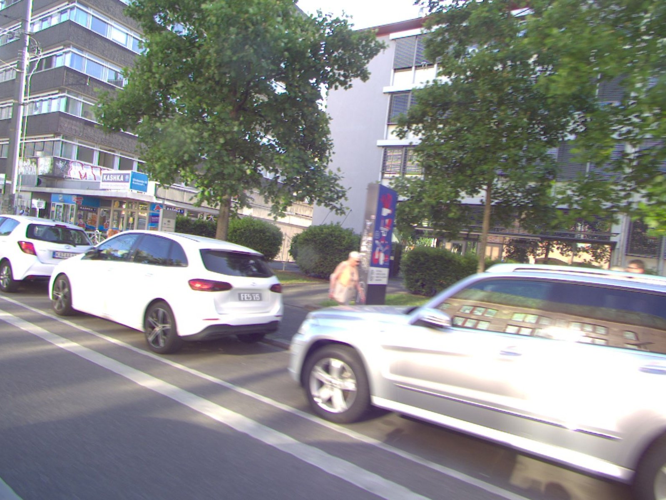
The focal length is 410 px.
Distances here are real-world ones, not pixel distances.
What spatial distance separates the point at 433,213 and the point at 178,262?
351 inches

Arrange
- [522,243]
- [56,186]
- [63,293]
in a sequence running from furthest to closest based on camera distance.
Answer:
[56,186] > [522,243] > [63,293]

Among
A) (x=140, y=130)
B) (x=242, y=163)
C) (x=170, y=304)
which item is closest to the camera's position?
(x=170, y=304)

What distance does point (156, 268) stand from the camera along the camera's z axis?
5674 millimetres

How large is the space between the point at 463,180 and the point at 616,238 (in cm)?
1254

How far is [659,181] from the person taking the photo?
21.0ft

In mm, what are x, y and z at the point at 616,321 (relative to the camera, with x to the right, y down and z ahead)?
(2064, 499, 2874)

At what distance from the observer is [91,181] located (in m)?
27.6

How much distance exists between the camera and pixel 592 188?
29.2 feet

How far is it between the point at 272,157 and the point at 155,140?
14.1 feet

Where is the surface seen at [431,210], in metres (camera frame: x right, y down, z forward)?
(3.08, -1.18, 12.70)

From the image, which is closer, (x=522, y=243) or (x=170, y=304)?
(x=170, y=304)

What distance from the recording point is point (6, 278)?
843cm

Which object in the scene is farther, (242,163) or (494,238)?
(494,238)

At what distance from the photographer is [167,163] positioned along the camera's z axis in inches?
430

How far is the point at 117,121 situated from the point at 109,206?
56.4 feet

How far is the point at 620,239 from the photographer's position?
18738mm

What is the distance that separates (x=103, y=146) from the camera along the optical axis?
32203mm

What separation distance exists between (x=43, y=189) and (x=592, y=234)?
32053 mm

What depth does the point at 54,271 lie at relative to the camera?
7191mm

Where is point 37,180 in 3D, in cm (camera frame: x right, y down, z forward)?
(-2009, -451, 2927)

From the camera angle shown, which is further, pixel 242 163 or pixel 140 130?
pixel 242 163

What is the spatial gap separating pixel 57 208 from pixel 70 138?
6140 millimetres
